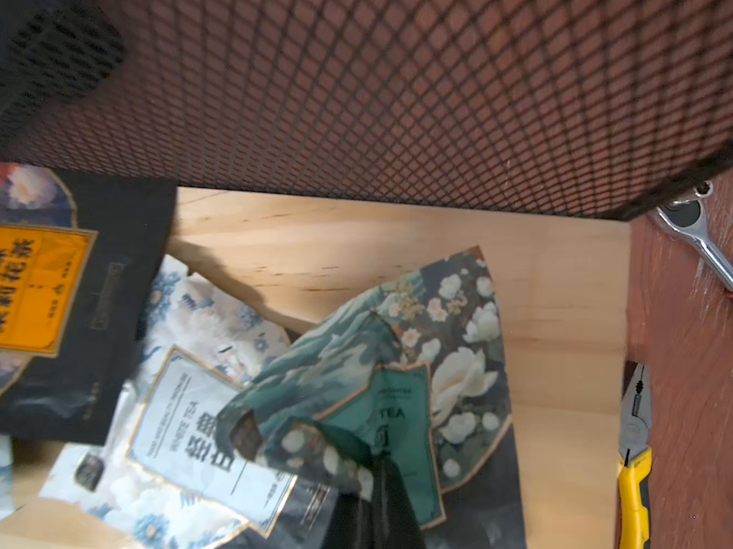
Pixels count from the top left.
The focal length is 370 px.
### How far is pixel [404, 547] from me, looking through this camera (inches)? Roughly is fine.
It's roughly 3in from the lens.

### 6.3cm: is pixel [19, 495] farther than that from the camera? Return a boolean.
true

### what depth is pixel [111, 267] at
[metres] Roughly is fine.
Estimated at 0.12m.

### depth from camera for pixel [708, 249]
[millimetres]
254mm.

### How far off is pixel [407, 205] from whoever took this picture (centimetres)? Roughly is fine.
I'd say 12cm.

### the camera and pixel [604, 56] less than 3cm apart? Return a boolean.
false

